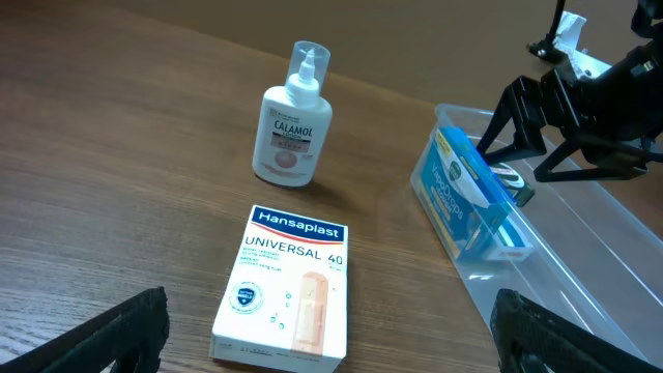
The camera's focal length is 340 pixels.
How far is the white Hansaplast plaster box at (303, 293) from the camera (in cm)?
22.5
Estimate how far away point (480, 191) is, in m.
0.30
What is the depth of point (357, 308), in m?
0.27
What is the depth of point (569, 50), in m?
0.30
